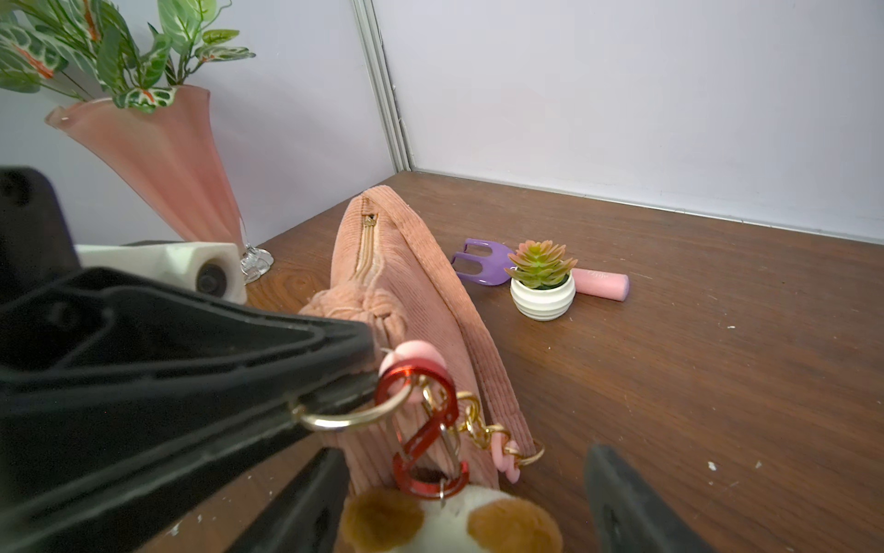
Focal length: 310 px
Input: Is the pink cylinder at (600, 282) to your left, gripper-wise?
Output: no
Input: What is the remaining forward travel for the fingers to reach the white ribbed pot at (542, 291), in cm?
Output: 20.2
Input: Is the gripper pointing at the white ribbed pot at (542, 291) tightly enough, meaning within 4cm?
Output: no
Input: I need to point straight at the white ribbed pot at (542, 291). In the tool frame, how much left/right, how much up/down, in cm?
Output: right: 8.2, then down: 5.8
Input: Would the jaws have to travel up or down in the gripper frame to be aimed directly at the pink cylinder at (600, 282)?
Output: down
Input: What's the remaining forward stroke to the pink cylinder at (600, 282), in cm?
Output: 22.9
